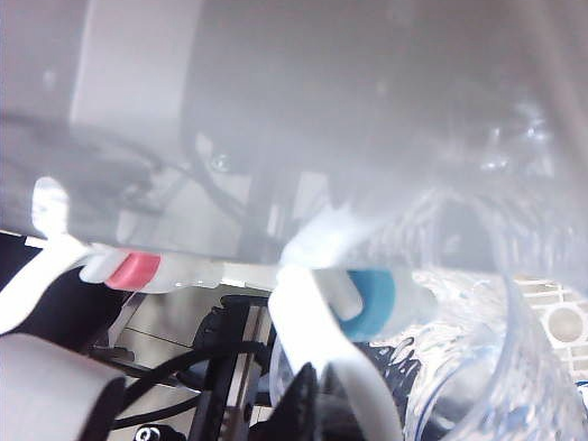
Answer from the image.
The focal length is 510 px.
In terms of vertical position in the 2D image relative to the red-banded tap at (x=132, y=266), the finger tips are further down.
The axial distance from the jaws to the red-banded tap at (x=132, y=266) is 7.6 cm.
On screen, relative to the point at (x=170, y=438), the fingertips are higher.
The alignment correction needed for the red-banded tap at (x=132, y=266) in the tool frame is 7.6 cm left and 4.5 cm down.
